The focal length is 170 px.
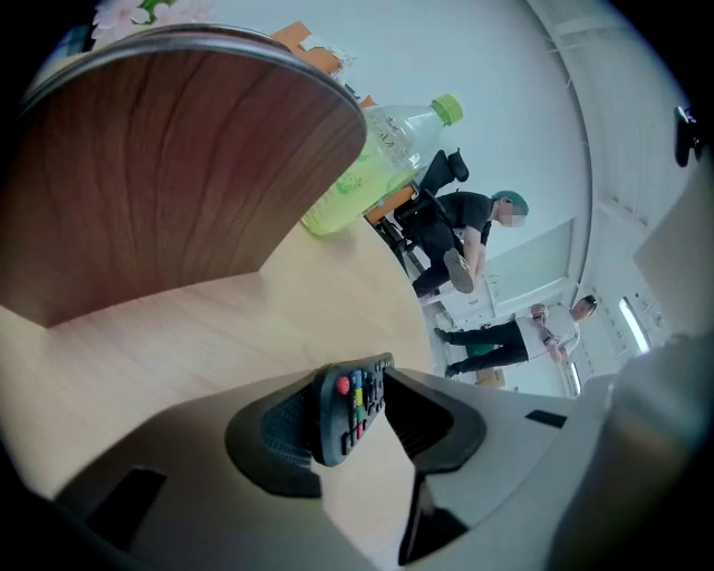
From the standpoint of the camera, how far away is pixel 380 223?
164.8 cm

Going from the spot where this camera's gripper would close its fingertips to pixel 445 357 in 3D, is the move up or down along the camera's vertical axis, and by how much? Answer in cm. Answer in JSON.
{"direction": "down", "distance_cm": 77.3}

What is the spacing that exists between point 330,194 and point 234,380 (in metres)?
0.17

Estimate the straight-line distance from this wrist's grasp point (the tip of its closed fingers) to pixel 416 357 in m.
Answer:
0.19

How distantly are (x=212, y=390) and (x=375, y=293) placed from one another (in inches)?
8.32

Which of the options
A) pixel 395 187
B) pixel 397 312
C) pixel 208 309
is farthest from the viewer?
pixel 397 312

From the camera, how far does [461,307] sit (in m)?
2.08

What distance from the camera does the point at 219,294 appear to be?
0.09 metres

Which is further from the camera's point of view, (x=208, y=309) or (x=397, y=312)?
(x=397, y=312)

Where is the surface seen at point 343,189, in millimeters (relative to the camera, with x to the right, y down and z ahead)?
(-12, -94, 144)

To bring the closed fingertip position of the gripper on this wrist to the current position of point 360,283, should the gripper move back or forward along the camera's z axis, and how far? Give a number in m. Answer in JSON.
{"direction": "forward", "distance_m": 0.115}

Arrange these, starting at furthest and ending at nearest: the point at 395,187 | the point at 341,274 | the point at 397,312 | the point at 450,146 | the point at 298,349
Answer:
1. the point at 450,146
2. the point at 397,312
3. the point at 341,274
4. the point at 395,187
5. the point at 298,349

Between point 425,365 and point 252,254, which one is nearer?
point 252,254

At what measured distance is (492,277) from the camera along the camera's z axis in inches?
84.77

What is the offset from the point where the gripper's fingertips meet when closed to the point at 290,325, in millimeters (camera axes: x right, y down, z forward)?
(-59, -26, 15)

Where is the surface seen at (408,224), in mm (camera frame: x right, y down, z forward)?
(393, -480, 1175)

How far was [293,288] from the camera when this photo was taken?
142 millimetres

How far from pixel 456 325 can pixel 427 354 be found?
2539mm

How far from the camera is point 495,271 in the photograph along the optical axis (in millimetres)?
2085

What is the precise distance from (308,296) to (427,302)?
190.2 cm

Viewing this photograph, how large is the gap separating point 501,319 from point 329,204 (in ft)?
9.69

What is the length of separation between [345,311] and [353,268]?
7.0cm

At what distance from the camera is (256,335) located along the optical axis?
0.10m

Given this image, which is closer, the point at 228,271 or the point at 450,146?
the point at 228,271

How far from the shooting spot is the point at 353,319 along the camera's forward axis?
0.604ft

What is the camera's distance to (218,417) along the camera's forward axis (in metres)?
0.06

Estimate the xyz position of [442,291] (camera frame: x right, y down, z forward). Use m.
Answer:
(1.062, 0.027, 1.941)
